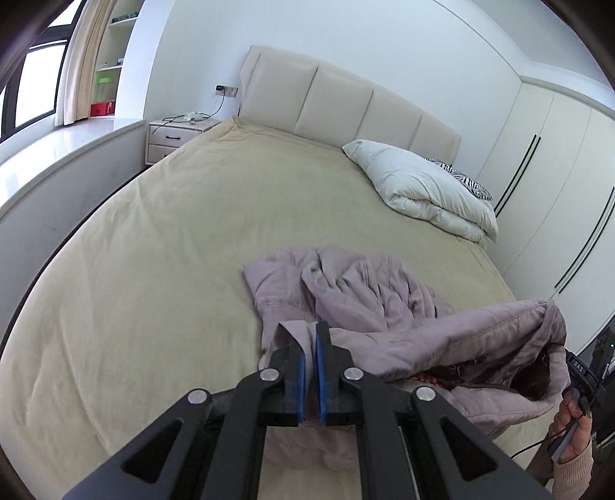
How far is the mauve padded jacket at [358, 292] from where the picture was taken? 34.7 centimetres.
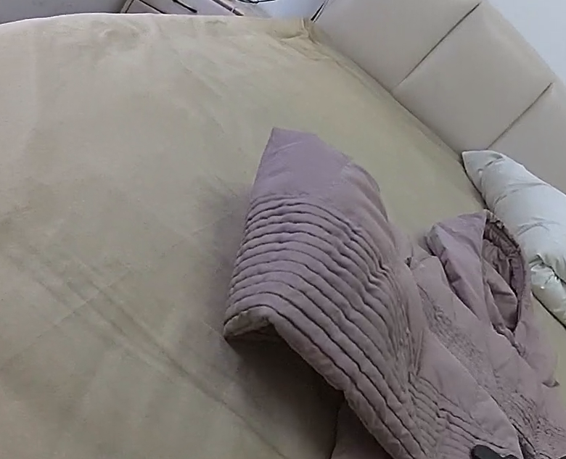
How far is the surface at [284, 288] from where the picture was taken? 20.8 centimetres.
